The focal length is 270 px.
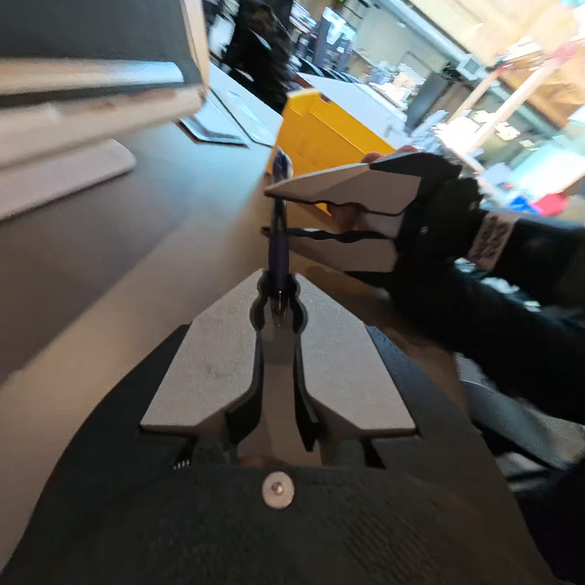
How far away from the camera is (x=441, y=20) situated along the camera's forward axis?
4995mm

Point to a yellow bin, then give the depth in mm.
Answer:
(321, 138), 378 mm

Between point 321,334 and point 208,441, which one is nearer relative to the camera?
point 208,441

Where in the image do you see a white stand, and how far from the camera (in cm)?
(56, 182), 21.0 cm

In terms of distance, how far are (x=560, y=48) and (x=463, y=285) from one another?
6979 mm

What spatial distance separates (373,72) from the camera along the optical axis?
16.791 feet

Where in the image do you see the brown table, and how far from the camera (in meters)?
(60, 255), 0.180 meters

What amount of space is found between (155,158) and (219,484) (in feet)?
1.13

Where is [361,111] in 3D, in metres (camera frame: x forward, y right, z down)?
(1.870, 0.447, -1.191)

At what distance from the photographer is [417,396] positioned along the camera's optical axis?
0.236 feet

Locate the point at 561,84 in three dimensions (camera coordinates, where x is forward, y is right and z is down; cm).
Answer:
(484.5, 443.3, -342.1)

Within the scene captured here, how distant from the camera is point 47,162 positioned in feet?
0.72

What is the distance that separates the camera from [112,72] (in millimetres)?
158

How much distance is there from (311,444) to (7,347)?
183 mm

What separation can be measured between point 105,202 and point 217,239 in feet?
0.32

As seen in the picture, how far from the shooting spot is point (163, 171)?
0.980 feet

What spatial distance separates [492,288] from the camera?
35.7 centimetres

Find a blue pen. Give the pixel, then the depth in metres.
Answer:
(279, 255), 0.145 metres

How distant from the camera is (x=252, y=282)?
11.8cm

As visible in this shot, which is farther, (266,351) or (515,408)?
(515,408)

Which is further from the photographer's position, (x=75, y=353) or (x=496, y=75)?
(x=496, y=75)
